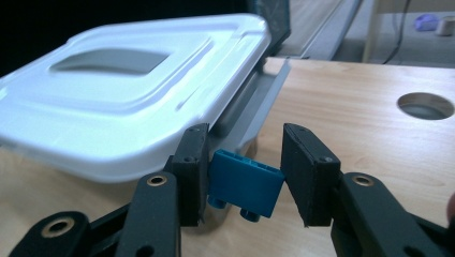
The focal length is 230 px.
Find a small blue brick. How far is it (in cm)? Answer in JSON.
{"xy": [245, 182], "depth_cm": 9.0}
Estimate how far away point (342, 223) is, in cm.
6.6
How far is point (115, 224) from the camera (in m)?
0.064
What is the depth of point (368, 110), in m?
0.268
